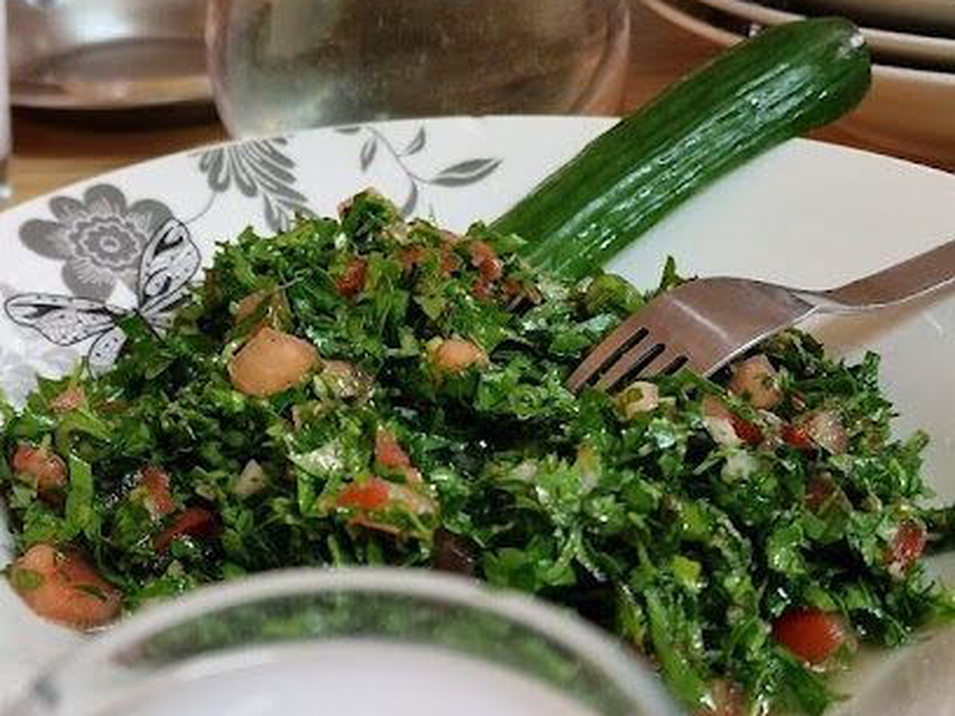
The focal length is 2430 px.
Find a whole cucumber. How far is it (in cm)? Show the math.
Pixel: (691, 139)
Edge pixels: (523, 246), (860, 36)
Span in the image = sqrt((860 - 523)**2 + (246 - 36)**2) = 397 px
Real span ~ 9.5 cm
Distance = focal length * real span / span in the image = 2430 * 9.5 / 397 = 58.1 cm
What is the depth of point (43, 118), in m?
0.726
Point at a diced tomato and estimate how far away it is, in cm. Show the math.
Pixel: (64, 588)
Edge pixels: (15, 562), (118, 614)
Span in the image = sqrt((118 - 15)**2 + (614 - 562)**2) = 115 px
Real span ~ 2.2 cm
Distance = focal length * real span / span in the image = 2430 * 2.2 / 115 = 46.5 cm
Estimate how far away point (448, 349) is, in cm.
48.5
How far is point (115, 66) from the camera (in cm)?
73.1
